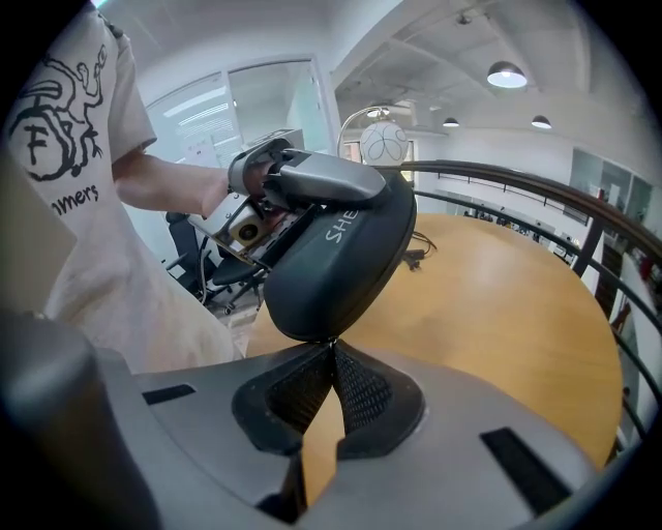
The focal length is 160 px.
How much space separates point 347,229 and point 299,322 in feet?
0.231

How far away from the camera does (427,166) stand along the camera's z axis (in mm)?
865

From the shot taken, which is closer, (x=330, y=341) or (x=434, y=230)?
(x=330, y=341)

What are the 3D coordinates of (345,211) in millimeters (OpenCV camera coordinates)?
(10, -37, 108)

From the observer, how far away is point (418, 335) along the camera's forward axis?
235 mm

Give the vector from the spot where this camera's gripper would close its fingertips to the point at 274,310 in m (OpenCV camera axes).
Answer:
(-0.034, -0.020, 0.001)

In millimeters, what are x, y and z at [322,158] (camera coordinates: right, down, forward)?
(-7, -85, 113)

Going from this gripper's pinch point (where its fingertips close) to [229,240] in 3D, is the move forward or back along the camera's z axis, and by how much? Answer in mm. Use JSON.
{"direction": "forward", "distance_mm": 29}

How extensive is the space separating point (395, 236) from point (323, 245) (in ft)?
0.169

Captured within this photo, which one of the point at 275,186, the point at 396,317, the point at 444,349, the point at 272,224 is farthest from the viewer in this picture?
the point at 396,317

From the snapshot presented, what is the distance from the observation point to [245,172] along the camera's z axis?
12.3 centimetres

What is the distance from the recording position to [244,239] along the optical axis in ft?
0.456

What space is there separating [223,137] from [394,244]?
1.939 m

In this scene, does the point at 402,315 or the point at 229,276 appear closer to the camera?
the point at 402,315

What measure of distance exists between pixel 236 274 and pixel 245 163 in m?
1.304

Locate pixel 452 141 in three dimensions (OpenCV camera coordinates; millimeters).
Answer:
(3913, -3971, 3522)

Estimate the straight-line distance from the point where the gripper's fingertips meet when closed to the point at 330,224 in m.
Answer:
0.081

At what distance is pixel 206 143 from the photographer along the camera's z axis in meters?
1.063

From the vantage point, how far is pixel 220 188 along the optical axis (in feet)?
0.478

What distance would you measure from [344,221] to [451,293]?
32.3 centimetres

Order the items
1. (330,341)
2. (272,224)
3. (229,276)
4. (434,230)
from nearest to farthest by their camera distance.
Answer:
(330,341) < (272,224) < (434,230) < (229,276)

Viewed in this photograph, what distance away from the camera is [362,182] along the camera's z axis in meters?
0.102

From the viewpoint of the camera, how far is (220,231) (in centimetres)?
12.5

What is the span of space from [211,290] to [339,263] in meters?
1.976

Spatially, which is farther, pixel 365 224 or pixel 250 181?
pixel 250 181

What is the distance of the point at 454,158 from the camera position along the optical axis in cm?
386.0

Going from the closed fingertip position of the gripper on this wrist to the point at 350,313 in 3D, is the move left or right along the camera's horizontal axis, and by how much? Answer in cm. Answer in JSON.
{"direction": "right", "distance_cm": 1.9}
